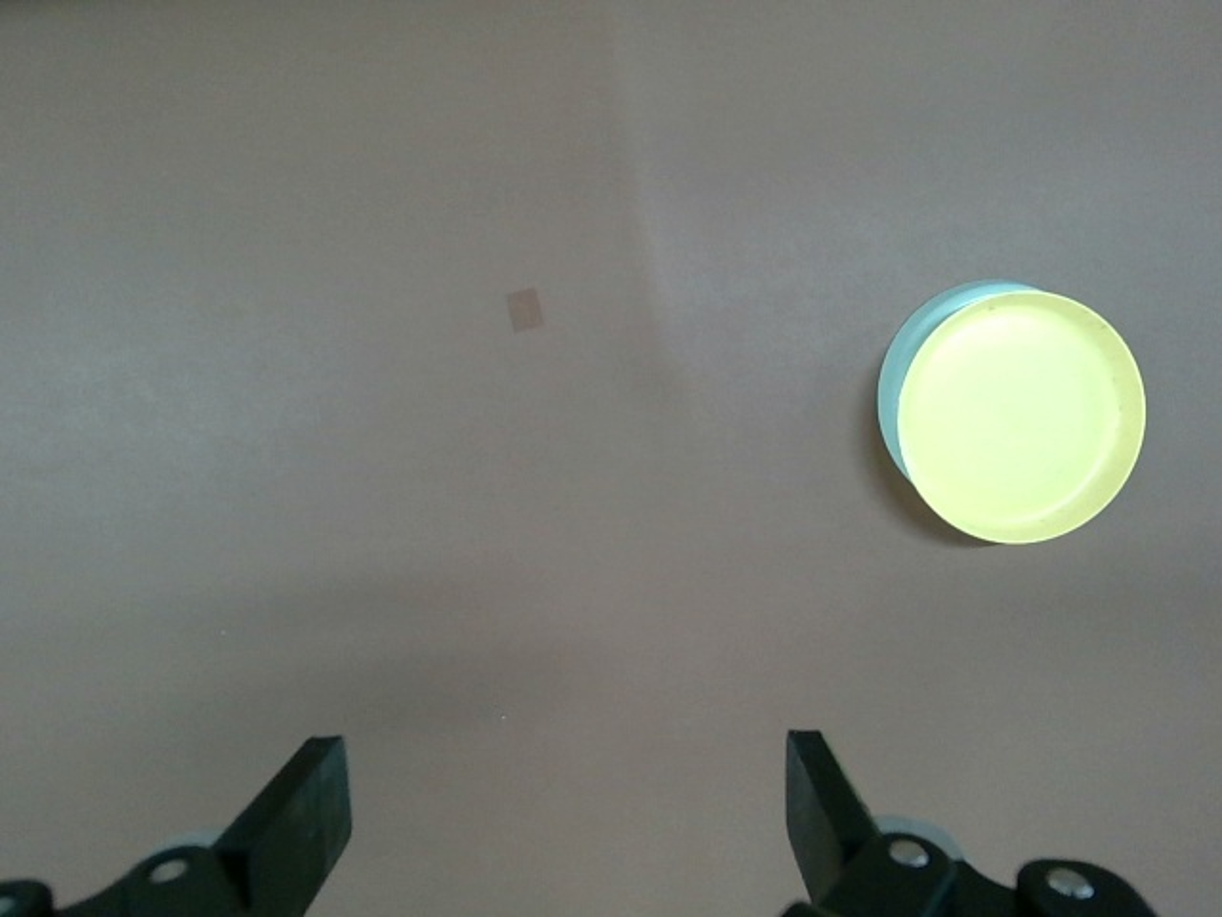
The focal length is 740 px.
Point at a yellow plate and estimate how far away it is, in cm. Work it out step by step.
Pixel: (1024, 396)
Edges: (1021, 291), (1021, 541)
Apparent size = 541 − 291 = 250 px
True size ≈ 18.7 cm
Distance = focal length × true size / apparent size = 740 × 18.7 / 250 = 55.4 cm
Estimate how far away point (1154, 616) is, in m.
0.583
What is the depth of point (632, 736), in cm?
58.3
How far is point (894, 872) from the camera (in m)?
0.099
